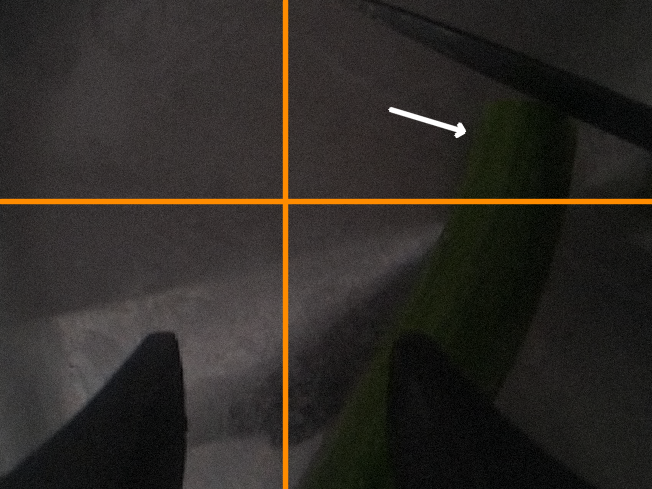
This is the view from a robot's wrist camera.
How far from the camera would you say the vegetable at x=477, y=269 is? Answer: Approximately 0.150 m.
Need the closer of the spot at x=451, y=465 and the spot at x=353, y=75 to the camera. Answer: Looks like the spot at x=451, y=465.
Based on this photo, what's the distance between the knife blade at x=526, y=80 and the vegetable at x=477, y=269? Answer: I'd say 0.052 m.
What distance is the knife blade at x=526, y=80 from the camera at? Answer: Depth: 0.175 m.
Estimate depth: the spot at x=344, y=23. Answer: Somewhere near 0.179 m.
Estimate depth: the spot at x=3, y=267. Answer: The spot at x=3, y=267 sits about 0.176 m away.
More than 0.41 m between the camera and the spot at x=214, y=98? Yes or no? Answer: no
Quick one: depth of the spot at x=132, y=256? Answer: Looks like 0.176 m.
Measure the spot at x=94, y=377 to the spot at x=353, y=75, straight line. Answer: roughly 0.092 m
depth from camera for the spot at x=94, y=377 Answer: Depth: 0.173 m.
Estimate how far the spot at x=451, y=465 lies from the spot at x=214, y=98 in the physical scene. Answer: roughly 0.118 m
